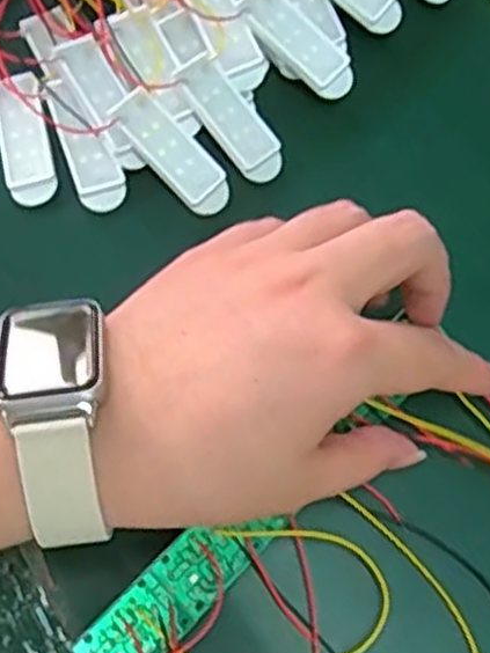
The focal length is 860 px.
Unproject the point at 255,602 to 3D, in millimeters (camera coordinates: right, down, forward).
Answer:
(4, 96, 302)

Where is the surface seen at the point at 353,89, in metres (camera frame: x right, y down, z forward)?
(0.048, -0.104, 0.375)

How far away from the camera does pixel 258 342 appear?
0.25m

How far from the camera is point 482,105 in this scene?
0.39 metres

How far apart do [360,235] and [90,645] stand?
0.525ft

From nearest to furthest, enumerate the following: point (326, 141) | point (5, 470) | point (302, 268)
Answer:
point (5, 470)
point (302, 268)
point (326, 141)

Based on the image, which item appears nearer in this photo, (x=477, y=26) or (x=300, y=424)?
(x=300, y=424)

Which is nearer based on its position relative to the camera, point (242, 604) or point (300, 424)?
point (300, 424)

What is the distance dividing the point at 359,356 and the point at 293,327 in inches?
0.87

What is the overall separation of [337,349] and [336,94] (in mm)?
150

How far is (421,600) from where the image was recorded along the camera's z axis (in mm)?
312

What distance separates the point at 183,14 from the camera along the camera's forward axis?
36.8 cm

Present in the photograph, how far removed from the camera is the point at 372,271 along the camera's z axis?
0.27 m

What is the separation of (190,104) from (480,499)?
0.19m

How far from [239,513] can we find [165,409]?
0.152ft

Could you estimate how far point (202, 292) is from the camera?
269mm

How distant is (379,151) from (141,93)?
106 millimetres

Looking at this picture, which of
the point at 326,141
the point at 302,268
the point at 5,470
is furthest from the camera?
the point at 326,141

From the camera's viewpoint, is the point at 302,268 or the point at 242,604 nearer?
the point at 302,268

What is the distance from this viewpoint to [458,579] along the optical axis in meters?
0.31

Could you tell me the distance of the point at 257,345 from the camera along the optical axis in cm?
25.4

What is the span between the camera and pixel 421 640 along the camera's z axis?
30.8cm

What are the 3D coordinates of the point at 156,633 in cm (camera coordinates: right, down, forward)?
(-3.0, 10.3, 29.2)
